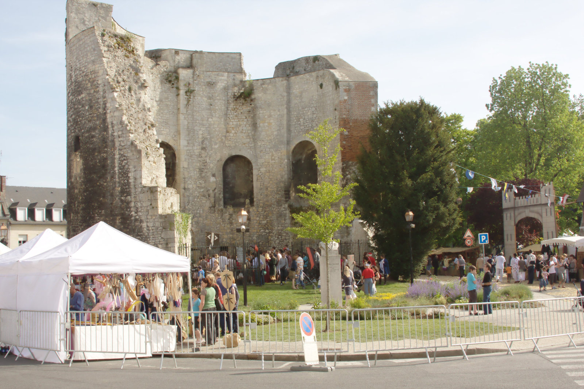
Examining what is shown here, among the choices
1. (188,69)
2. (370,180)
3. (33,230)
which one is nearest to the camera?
(370,180)

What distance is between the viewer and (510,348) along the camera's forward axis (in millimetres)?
8945

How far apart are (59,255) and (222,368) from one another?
3.63 metres

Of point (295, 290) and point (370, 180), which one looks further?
point (370, 180)

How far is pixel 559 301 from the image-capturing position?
32.0 feet

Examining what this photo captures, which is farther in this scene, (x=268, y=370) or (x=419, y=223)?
(x=419, y=223)

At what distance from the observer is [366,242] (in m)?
24.3

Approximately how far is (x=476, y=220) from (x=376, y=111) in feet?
57.5

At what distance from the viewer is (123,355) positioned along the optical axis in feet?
29.3

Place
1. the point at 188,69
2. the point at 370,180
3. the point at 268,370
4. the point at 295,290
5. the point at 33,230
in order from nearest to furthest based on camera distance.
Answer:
the point at 268,370
the point at 295,290
the point at 370,180
the point at 188,69
the point at 33,230

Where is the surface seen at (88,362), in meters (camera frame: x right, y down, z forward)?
(-3.51, 2.90, 8.95)

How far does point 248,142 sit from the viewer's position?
28.4 meters

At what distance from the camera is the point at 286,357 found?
8.84 m

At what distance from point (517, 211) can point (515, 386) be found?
27.6 m

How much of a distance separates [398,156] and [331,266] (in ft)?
29.7

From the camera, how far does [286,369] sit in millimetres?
8031

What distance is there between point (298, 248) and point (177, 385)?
19813 mm

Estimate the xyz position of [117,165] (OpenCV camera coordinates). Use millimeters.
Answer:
(-6741, -1108, 20078)

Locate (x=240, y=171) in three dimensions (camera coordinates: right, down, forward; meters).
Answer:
(-2.85, -1.27, 28.86)

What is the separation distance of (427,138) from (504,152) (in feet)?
50.7

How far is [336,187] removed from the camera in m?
13.6

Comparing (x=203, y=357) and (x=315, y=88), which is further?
(x=315, y=88)

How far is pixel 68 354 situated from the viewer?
9047 millimetres
